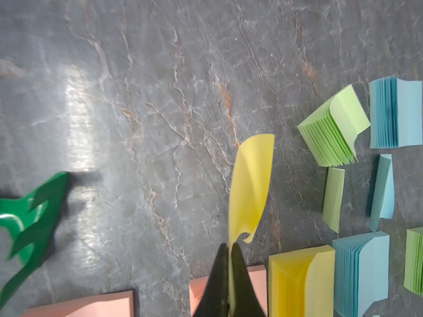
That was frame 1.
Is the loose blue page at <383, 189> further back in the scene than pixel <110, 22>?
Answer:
Yes
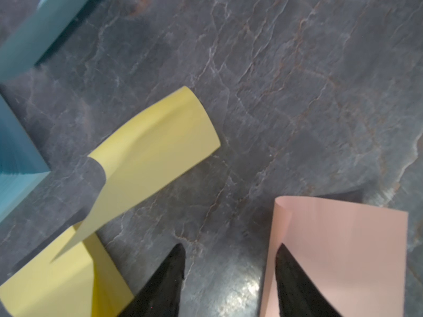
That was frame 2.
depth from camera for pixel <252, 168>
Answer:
I'd say 10.0 cm.
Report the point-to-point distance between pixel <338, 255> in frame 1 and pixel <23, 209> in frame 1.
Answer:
~28.7 cm
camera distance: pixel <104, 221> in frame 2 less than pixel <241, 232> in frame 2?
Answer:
No
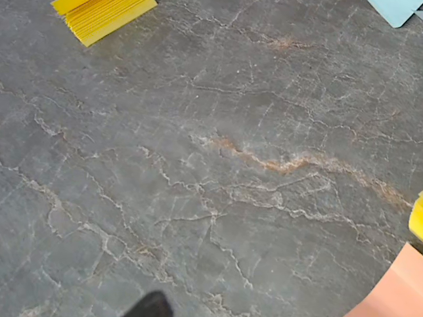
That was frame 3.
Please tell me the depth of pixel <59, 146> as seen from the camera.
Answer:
The depth is 44.0 cm.
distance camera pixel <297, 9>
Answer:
40.6 cm or so.
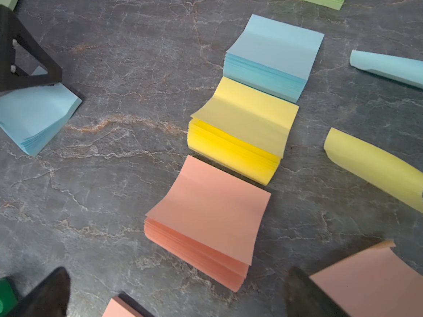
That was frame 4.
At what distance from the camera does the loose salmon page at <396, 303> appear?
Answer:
Depth: 19.4 cm.
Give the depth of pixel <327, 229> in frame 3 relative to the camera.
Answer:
Estimated at 31.1 cm.
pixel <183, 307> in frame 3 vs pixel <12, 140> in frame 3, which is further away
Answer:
Pixel <12, 140> in frame 3 sits farther back.
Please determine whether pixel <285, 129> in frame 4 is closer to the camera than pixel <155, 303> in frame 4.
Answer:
No
